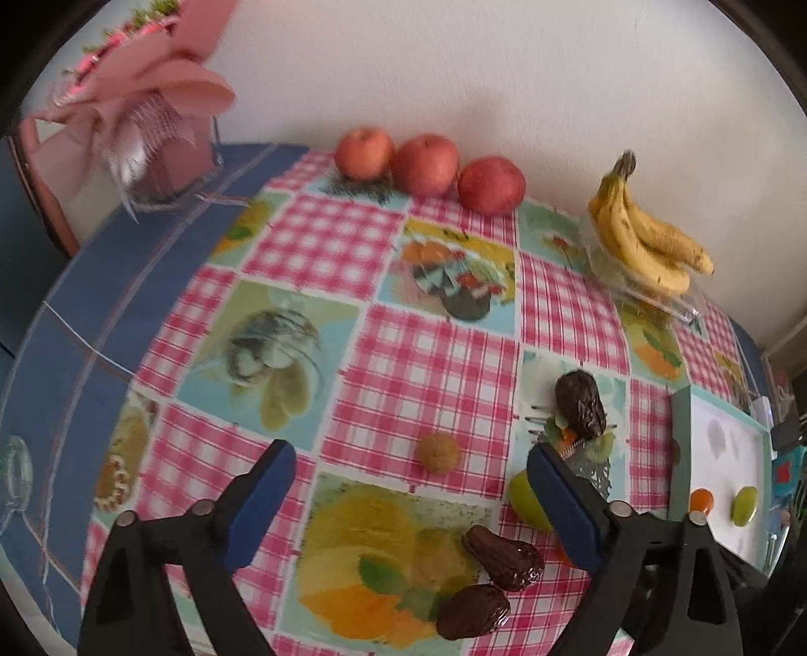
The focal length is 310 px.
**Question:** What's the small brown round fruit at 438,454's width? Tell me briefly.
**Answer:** Close to 2.4cm.

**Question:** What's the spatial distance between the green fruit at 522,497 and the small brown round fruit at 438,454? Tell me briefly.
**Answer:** Somewhere around 5.8cm.

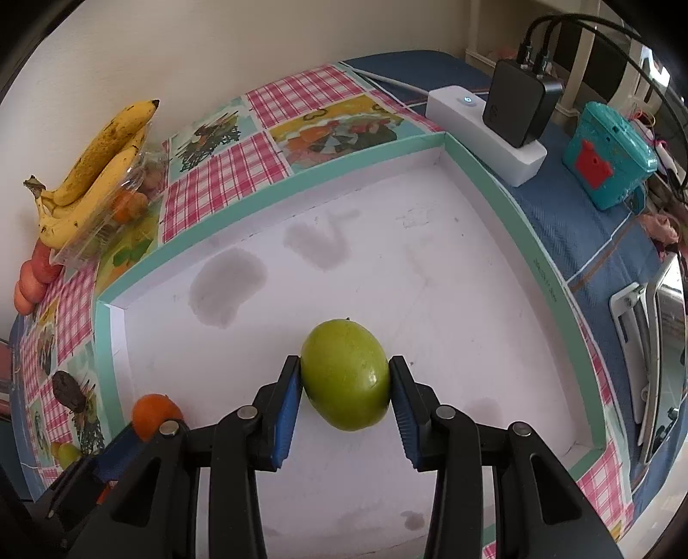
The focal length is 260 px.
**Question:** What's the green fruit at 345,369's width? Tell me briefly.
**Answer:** Close to 3.6cm.

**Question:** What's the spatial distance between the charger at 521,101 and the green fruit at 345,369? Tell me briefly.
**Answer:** Somewhere around 19.9cm.

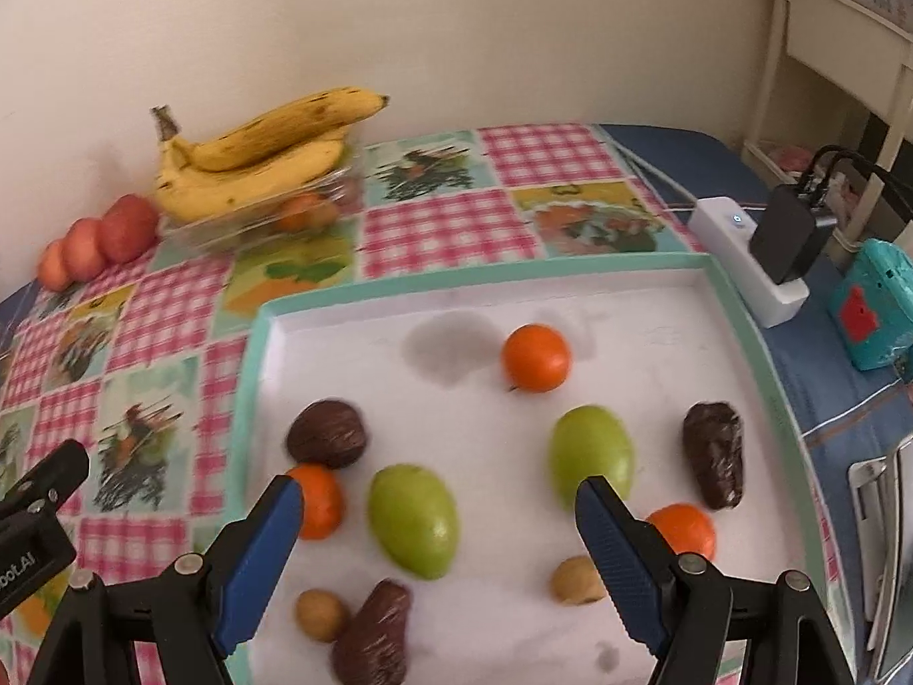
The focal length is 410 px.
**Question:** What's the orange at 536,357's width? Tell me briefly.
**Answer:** Close to 3.3cm.

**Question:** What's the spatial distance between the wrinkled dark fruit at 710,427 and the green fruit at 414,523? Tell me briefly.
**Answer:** Somewhere around 14.2cm.

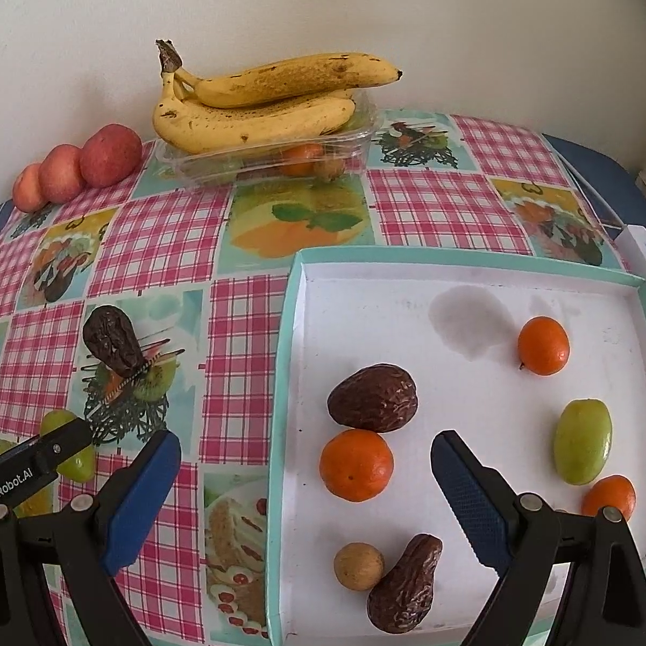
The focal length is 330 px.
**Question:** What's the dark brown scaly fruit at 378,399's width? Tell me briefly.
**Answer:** Close to 4.4cm.

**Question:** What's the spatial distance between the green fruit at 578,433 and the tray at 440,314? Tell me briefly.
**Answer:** Somewhere around 11.2cm.

